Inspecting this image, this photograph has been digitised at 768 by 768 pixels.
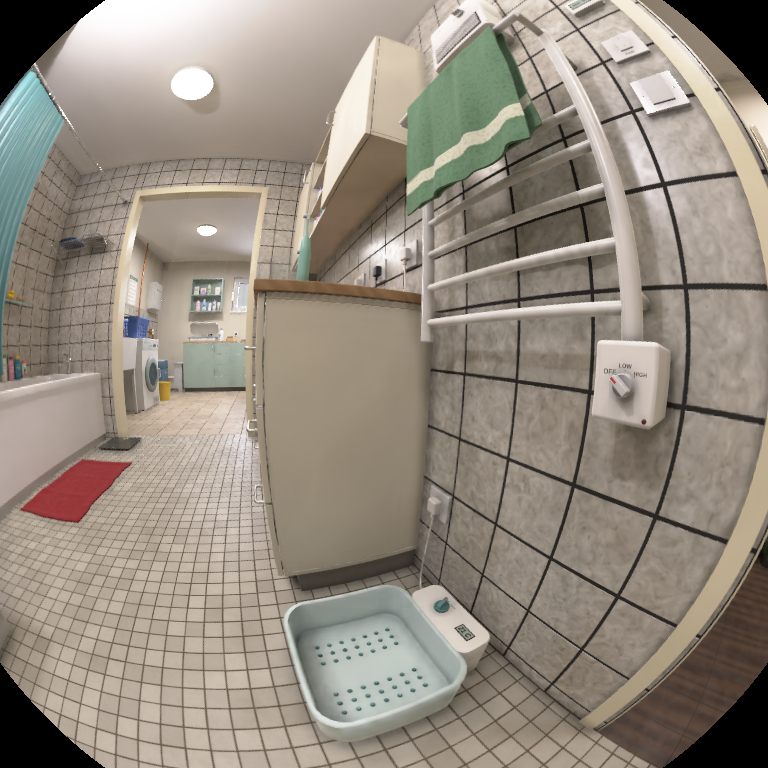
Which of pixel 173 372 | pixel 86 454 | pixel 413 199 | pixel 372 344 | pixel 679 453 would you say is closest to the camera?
pixel 679 453

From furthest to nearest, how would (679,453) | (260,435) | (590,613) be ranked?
(260,435) → (590,613) → (679,453)

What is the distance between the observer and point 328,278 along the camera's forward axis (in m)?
1.818

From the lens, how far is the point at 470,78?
280 mm

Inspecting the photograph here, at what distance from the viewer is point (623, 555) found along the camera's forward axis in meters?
0.262

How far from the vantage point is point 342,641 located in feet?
1.568

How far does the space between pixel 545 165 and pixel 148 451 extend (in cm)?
240.7

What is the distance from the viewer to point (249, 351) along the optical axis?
2.055 m

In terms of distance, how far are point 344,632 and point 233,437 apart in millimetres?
1928

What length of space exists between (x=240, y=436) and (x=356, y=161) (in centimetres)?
210.0

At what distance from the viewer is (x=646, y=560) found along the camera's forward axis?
22.5 centimetres

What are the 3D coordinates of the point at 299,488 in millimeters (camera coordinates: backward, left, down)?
(-636, 203, 251)

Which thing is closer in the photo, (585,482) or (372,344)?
(585,482)

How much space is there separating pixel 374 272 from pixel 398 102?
0.646 m

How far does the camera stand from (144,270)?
3227 mm

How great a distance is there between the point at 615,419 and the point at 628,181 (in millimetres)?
352

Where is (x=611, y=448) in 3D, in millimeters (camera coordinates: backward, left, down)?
(-314, -328, 93)

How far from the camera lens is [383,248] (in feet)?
3.318

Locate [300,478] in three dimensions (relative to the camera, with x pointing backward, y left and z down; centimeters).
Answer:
(-63.5, 19.8, 22.4)

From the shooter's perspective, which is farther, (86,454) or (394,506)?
(86,454)

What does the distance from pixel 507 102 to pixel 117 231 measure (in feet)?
9.237

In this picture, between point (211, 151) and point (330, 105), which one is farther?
point (211, 151)

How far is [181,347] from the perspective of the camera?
14.457 ft
